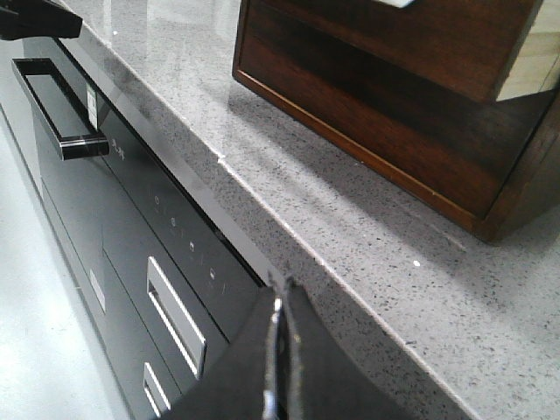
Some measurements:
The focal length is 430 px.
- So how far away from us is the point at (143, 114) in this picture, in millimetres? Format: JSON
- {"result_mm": 469}
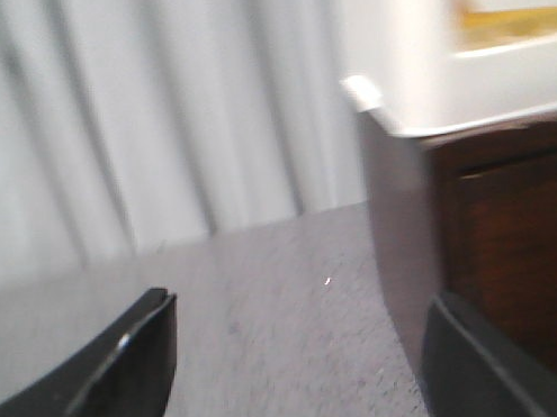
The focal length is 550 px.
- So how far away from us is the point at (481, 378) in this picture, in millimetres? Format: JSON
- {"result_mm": 86}
